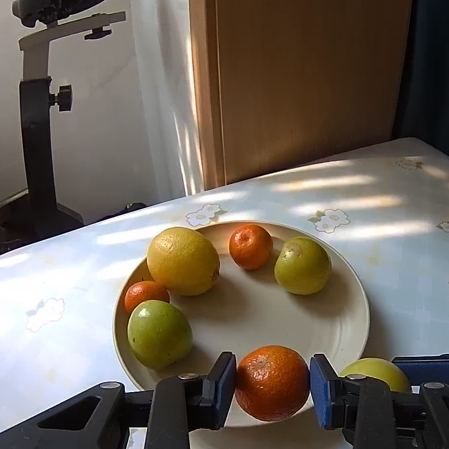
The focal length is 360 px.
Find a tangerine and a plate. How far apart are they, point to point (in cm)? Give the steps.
Tangerine: at (273, 376), depth ≈ 15.1 cm
Plate: at (246, 312), depth ≈ 29.0 cm
Offset across the image ≈ 2.5 cm
Depth offset = 29.0 − 15.1 = 13.9 cm
Distance = √(offset across the image² + depth offset²) = √(2.5² + 13.9²) = 14.1 cm
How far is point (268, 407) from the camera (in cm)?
14.9
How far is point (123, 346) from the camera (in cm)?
24.0
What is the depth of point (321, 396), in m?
0.120
